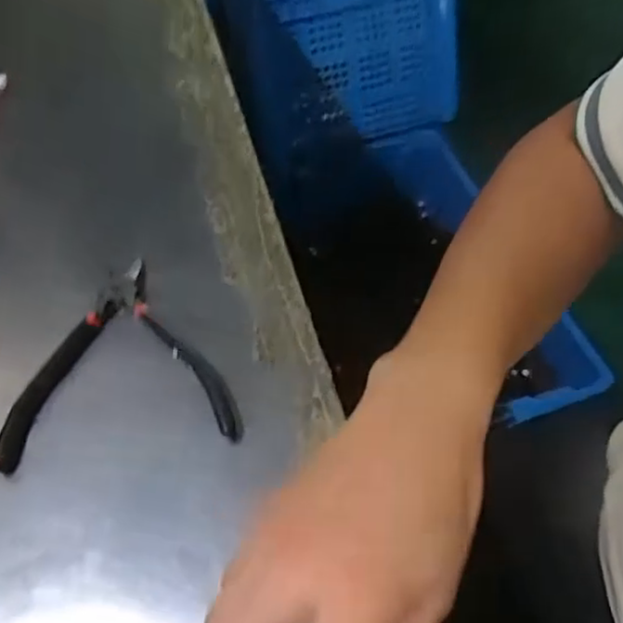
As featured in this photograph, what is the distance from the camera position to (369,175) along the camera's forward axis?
129.6 centimetres

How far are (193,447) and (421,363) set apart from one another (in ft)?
0.474

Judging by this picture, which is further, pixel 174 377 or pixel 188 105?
pixel 188 105

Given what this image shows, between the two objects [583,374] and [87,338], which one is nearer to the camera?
[87,338]

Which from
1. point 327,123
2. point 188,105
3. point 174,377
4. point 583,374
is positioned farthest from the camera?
point 327,123

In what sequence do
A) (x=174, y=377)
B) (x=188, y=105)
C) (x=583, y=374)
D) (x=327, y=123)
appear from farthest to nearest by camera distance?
(x=327, y=123) > (x=583, y=374) > (x=188, y=105) > (x=174, y=377)

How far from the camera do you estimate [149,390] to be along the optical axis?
0.375 m

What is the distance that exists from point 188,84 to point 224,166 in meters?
0.099

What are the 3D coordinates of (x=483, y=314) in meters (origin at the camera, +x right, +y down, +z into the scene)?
(0.078, 0.003, 0.304)

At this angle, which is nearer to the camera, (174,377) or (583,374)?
(174,377)

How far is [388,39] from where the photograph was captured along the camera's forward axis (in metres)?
1.149

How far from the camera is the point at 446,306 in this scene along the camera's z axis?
0.318 meters

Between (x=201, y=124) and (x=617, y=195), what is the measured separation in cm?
30.6

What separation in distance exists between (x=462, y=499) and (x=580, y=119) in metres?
0.229

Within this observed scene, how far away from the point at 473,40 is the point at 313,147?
0.559m

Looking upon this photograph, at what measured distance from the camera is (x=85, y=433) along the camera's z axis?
1.203 ft

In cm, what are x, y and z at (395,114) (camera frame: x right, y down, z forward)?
(15.0, -34.6, 123.2)

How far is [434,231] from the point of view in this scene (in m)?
1.378

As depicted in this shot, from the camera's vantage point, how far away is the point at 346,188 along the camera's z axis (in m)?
1.307

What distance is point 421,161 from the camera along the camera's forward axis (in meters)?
1.299

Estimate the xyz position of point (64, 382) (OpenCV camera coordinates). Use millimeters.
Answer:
(-141, 42, 380)

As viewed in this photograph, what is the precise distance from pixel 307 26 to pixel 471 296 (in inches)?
36.00

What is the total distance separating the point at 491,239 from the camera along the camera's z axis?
0.344 metres
